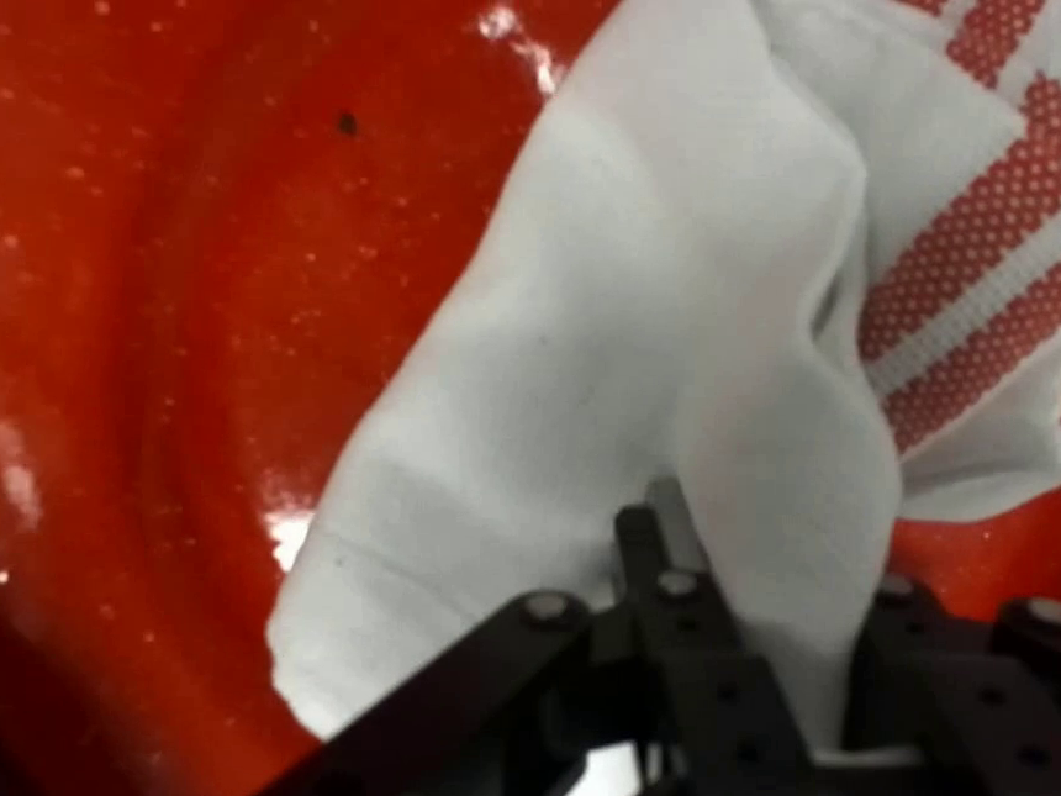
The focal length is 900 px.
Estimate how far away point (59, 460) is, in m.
0.15
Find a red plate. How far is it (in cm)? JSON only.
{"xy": [200, 320], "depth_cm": 15.7}
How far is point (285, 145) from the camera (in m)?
0.15
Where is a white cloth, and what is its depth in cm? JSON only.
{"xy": [621, 335], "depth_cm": 15.1}
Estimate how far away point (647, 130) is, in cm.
14.3
